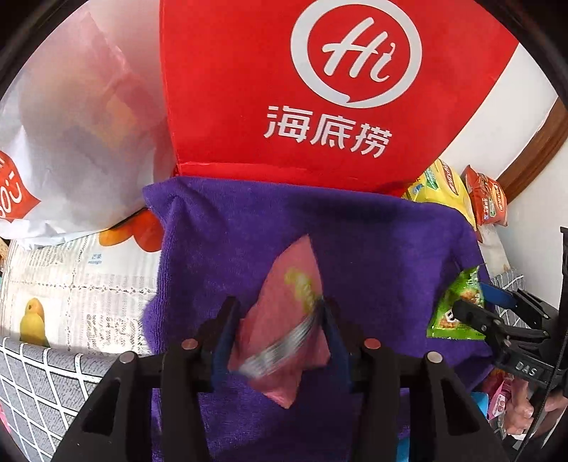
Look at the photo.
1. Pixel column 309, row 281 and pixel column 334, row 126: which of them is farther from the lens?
Pixel column 334, row 126.
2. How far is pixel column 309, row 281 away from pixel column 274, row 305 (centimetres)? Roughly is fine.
2 centimeters.
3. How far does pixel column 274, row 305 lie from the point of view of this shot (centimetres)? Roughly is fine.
10 centimeters.
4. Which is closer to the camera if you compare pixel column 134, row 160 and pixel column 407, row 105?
Pixel column 407, row 105.
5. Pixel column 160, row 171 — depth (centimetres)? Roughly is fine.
16 centimeters.
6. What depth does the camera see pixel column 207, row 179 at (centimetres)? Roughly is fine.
16 centimeters.
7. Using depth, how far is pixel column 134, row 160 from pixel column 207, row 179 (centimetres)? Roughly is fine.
6 centimeters.
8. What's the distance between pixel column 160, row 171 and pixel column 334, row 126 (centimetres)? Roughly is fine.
15 centimeters.
